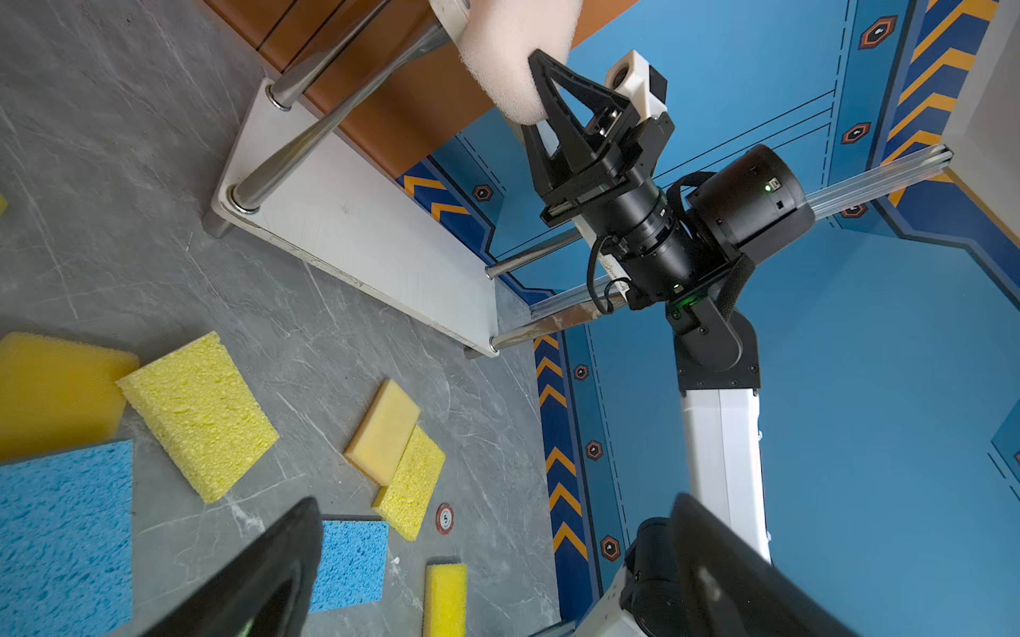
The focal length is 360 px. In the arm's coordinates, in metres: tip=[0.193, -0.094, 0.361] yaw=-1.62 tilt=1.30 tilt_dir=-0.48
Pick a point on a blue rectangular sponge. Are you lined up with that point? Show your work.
Blue rectangular sponge: at (352, 565)
Going straight down, the gripper lands at: (89, 557)
Error right in the picture: about 0.225 m
Error up in the picture: about 0.000 m
Picture right, in the arm's axes = (cos(yaw), sin(yaw)) = (cos(-1.62), sin(-1.62)) = (-0.049, -0.999)
Picture up, in the arm's axes = (-sin(yaw), cos(yaw)) = (0.999, -0.049)
Move = error right * picture right + error up * picture up = 0.225 * (-0.049, -0.999) + 0.000 * (0.999, -0.049) = (-0.011, -0.225) m
Target = tip + move = (0.193, -0.094) + (-0.011, -0.225) = (0.182, -0.319) m
Distance to move = sqrt((-0.011)^2 + (-0.225)^2) = 0.225 m
Lined up (within 0.02 m)? 0.225 >= 0.02, so no
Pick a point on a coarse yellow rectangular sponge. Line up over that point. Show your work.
Coarse yellow rectangular sponge: at (193, 399)
Going straight down, the gripper lands at: (89, 557)
Error right in the picture: about 0.015 m
Error up in the picture: about 0.108 m
Picture right, in the arm's axes = (cos(yaw), sin(yaw)) = (cos(-1.62), sin(-1.62)) = (-0.049, -0.999)
Picture up, in the arm's axes = (-sin(yaw), cos(yaw)) = (0.999, -0.049)
Move = error right * picture right + error up * picture up = 0.015 * (-0.049, -0.999) + 0.108 * (0.999, -0.049) = (0.107, -0.020) m
Target = tip + move = (0.193, -0.094) + (0.107, -0.020) = (0.300, -0.114) m
Distance to move = sqrt(0.107^2 + (-0.020)^2) = 0.109 m
Lined up to begin with (within 0.02 m)? 0.109 >= 0.02, so no
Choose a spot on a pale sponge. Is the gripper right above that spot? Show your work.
Pale sponge: at (511, 27)
Going straight down, the gripper lands at: (89, 557)
Error right in the picture: about -0.005 m (as if seen from straight overhead; perspective puts the point's pixel right of the landing spot)
Error up in the picture: about 0.262 m
Picture right, in the arm's axes = (cos(yaw), sin(yaw)) = (cos(-1.62), sin(-1.62)) = (-0.049, -0.999)
Picture up, in the arm's axes = (-sin(yaw), cos(yaw)) = (0.999, -0.049)
Move = error right * picture right + error up * picture up = -0.005 * (-0.049, -0.999) + 0.262 * (0.999, -0.049) = (0.262, -0.008) m
Target = tip + move = (0.193, -0.094) + (0.262, -0.008) = (0.455, -0.102) m
Distance to move = sqrt(0.262^2 + (-0.008)^2) = 0.262 m
Lined up (within 0.02 m)? 0.262 >= 0.02, so no
